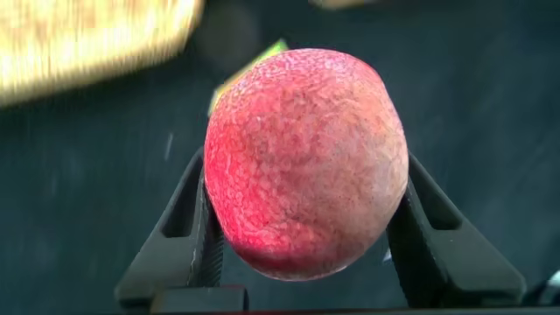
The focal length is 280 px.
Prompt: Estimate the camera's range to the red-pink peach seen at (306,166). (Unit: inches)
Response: 2.5

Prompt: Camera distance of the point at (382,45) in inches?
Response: 10.1

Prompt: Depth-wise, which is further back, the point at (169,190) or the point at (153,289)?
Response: point at (169,190)

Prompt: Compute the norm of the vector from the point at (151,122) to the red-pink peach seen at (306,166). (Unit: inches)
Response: 6.9

